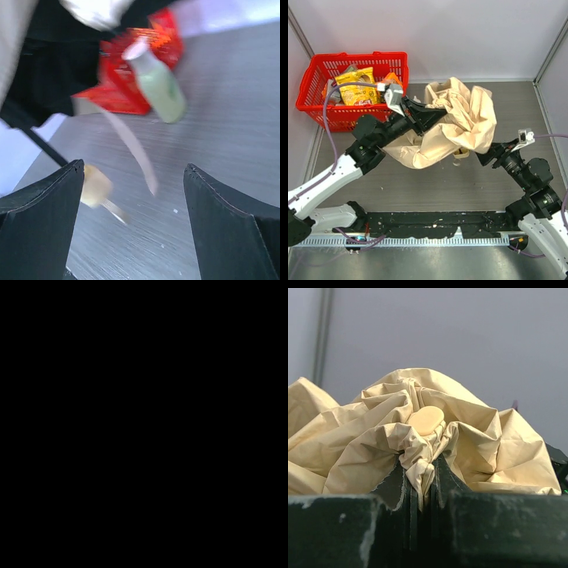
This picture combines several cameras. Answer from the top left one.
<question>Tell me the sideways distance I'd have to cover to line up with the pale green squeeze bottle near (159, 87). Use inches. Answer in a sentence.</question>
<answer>The off-center distance of the pale green squeeze bottle near (159, 87) from the gripper centerline is 1.8 inches to the right.</answer>
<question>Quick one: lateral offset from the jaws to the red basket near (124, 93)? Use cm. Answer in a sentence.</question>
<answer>The side offset from the fingertips to the red basket near (124, 93) works out to 2.7 centimetres to the left.</answer>
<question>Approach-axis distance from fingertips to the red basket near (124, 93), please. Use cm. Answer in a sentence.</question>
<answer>Projected onto the approach axis, the distance from the fingertips to the red basket near (124, 93) comes to 33.3 centimetres.</answer>
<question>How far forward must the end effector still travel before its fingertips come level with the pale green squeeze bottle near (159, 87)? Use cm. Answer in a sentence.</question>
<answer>The fingertips would come level with the pale green squeeze bottle near (159, 87) after a forward move of 29.1 centimetres.</answer>
